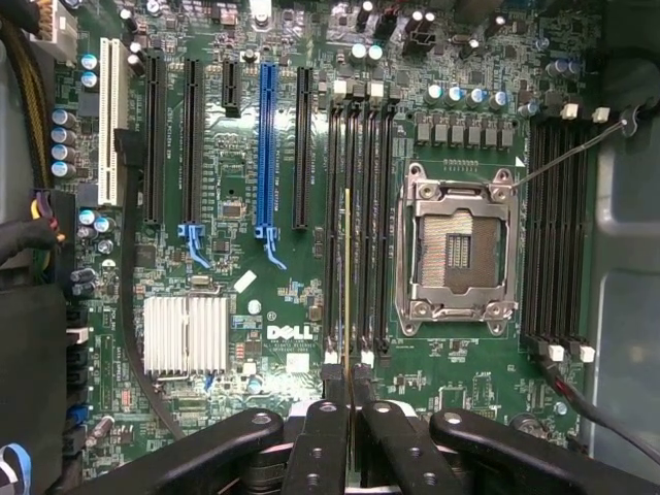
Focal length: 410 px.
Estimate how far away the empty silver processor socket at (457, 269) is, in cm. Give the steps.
True span ≈ 8.4 cm
Edge pixels: (457, 182), (457, 321)
Span in the image = 321 - 182 = 139 px
Distance from the camera = focal length * true span / span in the image = 410 * 8.4 / 139 = 24.8 cm
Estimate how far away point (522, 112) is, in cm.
24.7
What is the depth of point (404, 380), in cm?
24.7
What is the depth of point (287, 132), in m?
0.23
